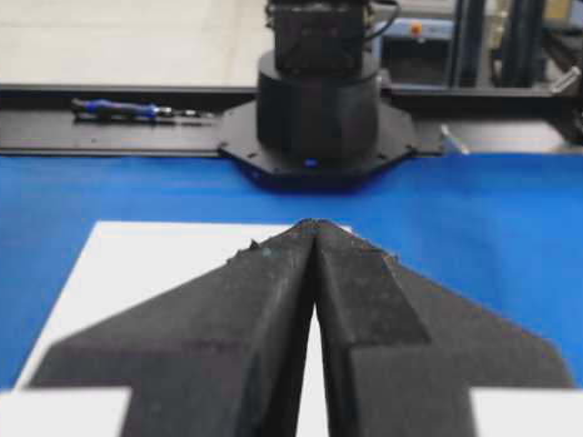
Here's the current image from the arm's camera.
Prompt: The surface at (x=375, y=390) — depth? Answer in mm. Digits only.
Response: 82

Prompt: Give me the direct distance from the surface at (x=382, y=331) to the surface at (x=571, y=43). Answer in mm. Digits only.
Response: 3357

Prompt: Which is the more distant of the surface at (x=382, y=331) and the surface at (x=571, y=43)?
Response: surface at (x=571, y=43)

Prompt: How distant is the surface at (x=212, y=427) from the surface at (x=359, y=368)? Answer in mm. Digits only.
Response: 18

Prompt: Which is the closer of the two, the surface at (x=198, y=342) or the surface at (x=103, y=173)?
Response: surface at (x=198, y=342)

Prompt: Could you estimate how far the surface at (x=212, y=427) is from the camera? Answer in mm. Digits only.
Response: 78

